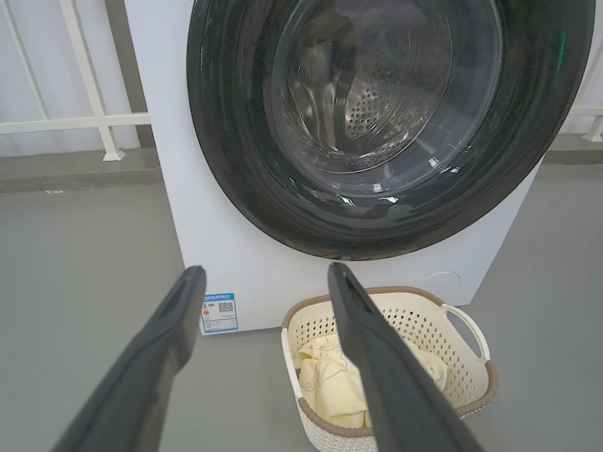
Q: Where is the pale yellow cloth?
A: The pale yellow cloth is in the white basket.
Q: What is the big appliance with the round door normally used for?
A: It is normally used for washing clothes.
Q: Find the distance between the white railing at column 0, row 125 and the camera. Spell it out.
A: ninety-four centimetres
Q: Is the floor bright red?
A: No, the floor is grey.
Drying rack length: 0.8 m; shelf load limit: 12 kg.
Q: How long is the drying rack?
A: 0.8 m
